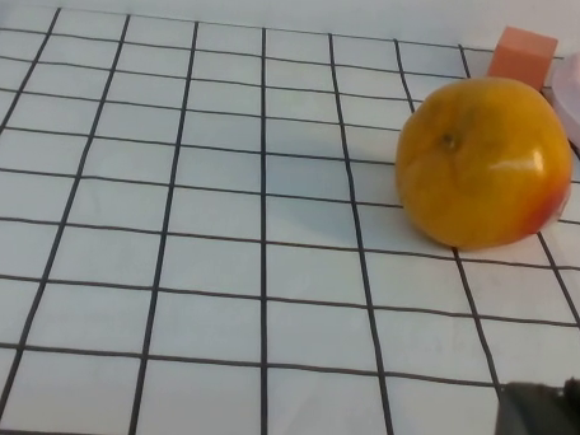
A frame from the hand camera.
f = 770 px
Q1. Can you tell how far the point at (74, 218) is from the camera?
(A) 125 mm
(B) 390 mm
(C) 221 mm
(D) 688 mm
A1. B

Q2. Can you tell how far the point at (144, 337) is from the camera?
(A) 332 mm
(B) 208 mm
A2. A

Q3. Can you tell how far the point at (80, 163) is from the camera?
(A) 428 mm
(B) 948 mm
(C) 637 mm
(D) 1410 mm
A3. A

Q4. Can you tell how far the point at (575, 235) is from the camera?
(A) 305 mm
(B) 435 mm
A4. B

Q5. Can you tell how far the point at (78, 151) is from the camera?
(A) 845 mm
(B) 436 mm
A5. B

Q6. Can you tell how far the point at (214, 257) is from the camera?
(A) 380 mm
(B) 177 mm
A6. A

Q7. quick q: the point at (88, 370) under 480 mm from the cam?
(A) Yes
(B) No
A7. A

